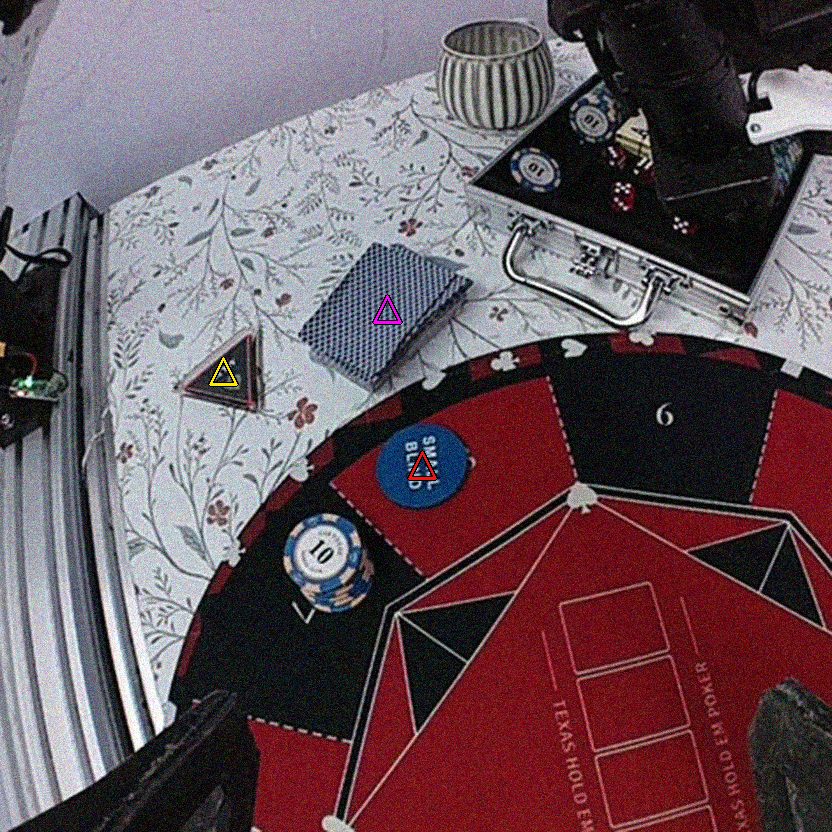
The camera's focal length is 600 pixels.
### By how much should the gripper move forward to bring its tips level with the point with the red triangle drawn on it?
0.211m

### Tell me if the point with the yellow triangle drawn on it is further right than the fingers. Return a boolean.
False

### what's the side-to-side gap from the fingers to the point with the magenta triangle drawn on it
0.063m left

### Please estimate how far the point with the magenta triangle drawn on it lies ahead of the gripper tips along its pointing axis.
0.279m

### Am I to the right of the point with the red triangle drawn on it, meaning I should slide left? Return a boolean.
True

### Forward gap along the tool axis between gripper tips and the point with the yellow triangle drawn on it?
0.276m

